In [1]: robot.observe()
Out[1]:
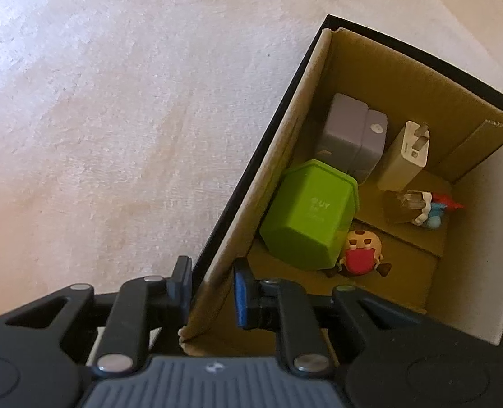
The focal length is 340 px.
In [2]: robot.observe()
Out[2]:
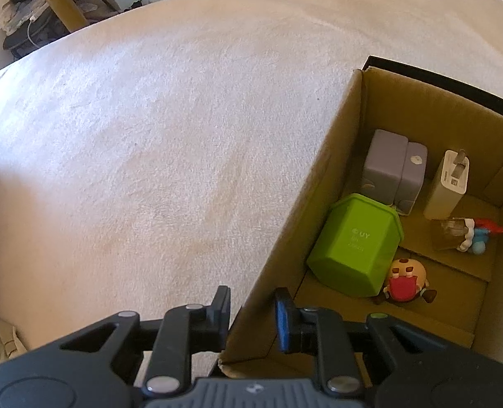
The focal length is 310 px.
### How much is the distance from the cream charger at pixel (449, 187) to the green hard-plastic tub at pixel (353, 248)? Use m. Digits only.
0.076

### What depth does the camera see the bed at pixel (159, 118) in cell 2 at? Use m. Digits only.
0.317

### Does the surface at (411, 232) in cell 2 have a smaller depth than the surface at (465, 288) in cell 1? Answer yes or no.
No.

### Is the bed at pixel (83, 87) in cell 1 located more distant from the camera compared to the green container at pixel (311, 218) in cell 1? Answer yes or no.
Yes.

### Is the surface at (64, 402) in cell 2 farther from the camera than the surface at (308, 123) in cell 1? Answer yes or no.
No.

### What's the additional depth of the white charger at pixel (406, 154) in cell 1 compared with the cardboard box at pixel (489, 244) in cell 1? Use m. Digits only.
0.032

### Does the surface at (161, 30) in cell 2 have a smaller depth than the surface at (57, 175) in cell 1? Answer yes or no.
No.

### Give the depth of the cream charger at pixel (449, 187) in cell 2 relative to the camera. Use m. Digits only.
0.163

